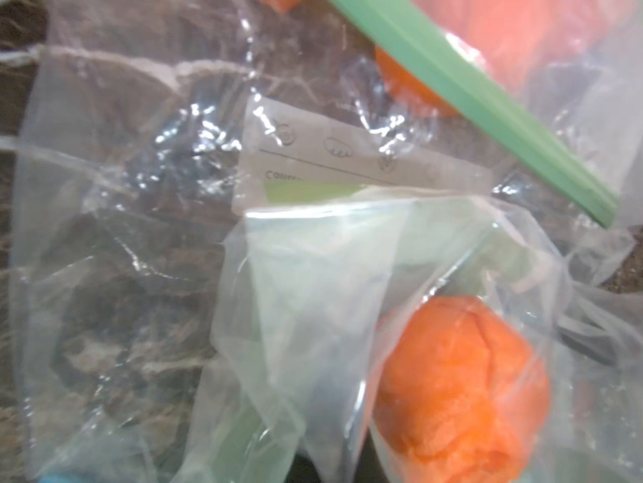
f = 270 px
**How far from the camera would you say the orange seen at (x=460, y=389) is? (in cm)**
8.8

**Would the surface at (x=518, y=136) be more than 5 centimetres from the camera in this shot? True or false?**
true

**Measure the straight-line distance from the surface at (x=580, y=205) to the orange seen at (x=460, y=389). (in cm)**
7.6

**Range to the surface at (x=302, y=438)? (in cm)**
7.0

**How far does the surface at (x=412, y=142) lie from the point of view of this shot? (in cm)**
13.9

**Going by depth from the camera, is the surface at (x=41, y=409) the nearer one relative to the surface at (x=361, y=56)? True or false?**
true

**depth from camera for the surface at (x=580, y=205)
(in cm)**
9.4

